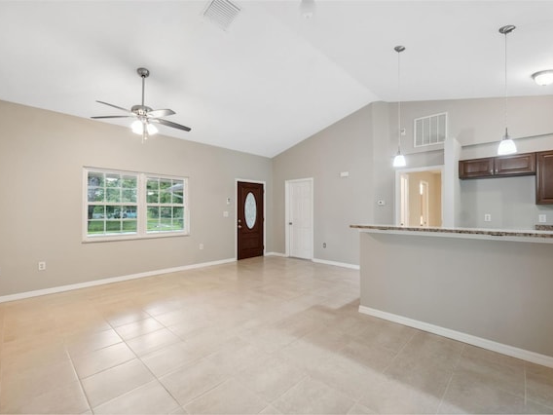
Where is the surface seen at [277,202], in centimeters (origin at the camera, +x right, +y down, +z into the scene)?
(4, -15, 734)

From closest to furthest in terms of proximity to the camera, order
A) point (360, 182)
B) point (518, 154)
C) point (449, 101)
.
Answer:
1. point (518, 154)
2. point (449, 101)
3. point (360, 182)

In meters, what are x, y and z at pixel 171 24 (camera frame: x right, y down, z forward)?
(-1.12, -1.96, 2.82)

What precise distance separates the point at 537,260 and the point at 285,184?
5.45m

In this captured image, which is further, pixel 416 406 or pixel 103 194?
pixel 103 194

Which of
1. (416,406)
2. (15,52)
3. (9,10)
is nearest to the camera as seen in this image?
(416,406)

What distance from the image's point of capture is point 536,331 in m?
2.15

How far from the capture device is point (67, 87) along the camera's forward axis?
12.0 feet

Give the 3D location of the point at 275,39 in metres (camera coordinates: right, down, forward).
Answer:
(-0.02, -2.10, 3.26)

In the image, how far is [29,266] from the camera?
3990 millimetres

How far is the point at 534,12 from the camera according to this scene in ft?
7.29

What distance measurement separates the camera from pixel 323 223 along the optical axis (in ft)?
20.5

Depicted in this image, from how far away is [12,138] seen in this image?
153 inches

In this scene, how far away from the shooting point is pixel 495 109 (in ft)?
13.6

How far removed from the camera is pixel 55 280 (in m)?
4.20

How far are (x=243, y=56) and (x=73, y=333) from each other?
12.5 ft

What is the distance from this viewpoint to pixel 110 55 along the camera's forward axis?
314 cm

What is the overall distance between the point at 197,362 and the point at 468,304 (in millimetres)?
2583

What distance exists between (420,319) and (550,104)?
3728mm

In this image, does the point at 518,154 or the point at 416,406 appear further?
the point at 518,154

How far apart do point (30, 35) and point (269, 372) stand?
13.4 ft

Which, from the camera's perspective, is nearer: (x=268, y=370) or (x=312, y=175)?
(x=268, y=370)

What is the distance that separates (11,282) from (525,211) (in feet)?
25.3
